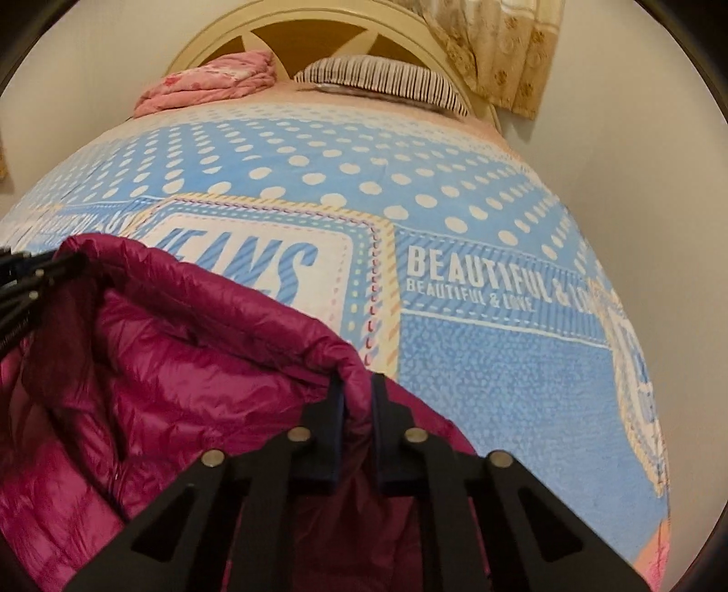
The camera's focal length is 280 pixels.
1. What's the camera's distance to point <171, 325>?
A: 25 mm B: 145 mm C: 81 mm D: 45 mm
B
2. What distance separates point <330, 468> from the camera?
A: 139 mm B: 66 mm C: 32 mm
B
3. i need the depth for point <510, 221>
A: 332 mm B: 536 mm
A
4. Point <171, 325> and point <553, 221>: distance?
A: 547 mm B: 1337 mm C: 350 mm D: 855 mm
A
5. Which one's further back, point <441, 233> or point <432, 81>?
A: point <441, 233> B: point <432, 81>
B
